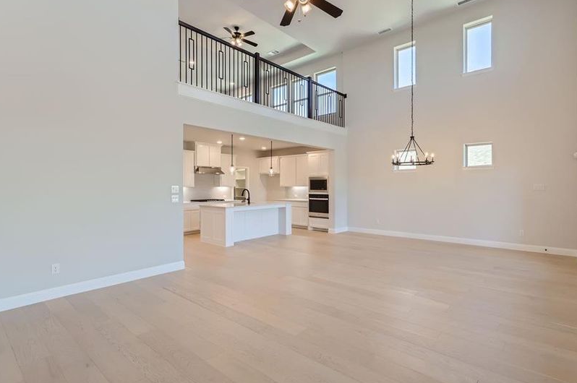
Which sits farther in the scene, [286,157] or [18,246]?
[286,157]

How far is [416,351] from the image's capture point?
2296 mm

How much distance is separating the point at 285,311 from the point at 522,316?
234 centimetres

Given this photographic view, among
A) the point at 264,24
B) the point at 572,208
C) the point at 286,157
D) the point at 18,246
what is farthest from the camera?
the point at 286,157

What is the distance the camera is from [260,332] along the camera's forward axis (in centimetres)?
261

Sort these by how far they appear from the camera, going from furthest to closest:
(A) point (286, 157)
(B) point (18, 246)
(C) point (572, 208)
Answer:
(A) point (286, 157), (C) point (572, 208), (B) point (18, 246)

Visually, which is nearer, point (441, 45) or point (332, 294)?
point (332, 294)

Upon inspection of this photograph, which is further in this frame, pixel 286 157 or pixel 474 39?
pixel 286 157

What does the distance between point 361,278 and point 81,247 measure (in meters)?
3.61

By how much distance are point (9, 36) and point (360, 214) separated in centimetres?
752

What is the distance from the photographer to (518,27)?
5.73m

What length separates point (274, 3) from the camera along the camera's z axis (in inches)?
245

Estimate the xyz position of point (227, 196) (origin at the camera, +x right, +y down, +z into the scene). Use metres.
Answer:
(-1.97, 0.15, 9.62)

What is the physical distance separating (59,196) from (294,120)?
474 cm

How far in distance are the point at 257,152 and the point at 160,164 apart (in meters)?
6.04

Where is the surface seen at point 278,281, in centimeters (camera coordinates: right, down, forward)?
(-14, 121, 402)

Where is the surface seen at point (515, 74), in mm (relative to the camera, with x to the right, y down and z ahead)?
(4542, -2341, 5791)

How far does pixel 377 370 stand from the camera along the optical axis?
6.78 ft

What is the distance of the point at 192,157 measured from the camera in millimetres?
8196

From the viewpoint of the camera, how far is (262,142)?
8.45m

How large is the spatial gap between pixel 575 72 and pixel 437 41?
2.67 m

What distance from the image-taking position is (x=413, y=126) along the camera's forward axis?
7.17 m

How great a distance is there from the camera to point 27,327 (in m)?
2.77
